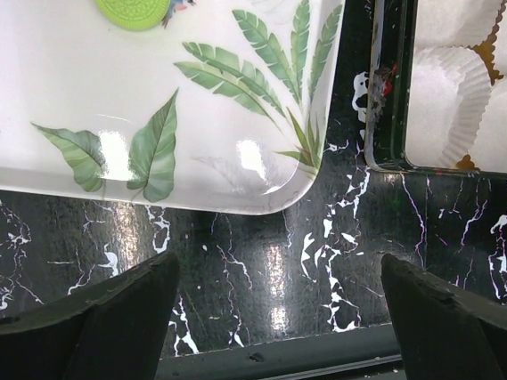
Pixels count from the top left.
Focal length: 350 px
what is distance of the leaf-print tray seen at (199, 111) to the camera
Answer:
Approximately 0.232 metres
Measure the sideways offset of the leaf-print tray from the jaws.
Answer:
Left: 0.057 metres
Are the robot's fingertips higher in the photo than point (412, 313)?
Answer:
Yes
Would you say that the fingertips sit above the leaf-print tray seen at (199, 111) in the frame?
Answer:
No
